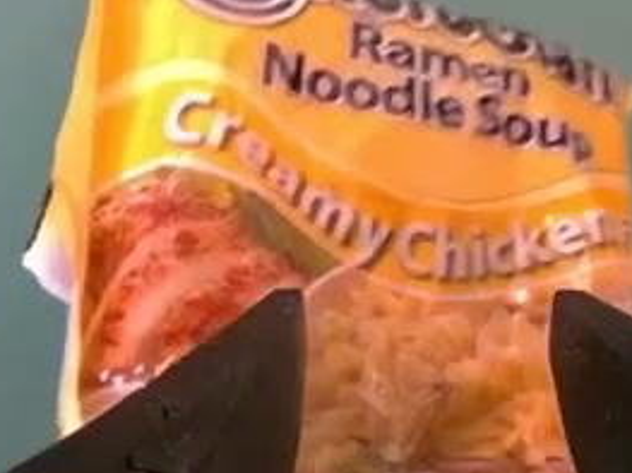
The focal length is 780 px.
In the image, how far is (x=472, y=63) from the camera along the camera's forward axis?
0.459 feet

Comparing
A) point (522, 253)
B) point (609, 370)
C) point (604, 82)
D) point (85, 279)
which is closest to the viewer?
point (609, 370)

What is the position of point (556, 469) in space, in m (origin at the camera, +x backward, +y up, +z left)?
(-0.128, -0.038, -0.040)

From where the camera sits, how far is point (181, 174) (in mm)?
118

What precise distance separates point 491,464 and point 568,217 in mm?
45

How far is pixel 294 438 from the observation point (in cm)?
9.7

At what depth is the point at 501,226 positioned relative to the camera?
0.437ft

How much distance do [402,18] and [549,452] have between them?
0.08 m

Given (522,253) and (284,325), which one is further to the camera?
(522,253)

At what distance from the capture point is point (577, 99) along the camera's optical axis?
0.15 metres

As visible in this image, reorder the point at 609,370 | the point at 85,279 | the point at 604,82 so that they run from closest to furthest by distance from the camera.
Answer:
the point at 609,370, the point at 85,279, the point at 604,82

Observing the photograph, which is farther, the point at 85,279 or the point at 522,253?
the point at 522,253

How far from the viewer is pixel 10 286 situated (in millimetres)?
156

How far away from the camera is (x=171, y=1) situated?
0.417 ft

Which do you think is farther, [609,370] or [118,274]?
[118,274]

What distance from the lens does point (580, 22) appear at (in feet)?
0.74

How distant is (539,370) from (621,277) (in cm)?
2.5

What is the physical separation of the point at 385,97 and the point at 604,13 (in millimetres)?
133

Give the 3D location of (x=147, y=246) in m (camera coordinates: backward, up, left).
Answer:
(-0.115, -0.001, 0.024)

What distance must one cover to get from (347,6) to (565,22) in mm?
115

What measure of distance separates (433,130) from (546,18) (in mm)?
111

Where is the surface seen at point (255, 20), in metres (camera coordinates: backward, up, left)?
(-0.128, 0.036, 0.010)

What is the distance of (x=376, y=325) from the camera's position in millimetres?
121
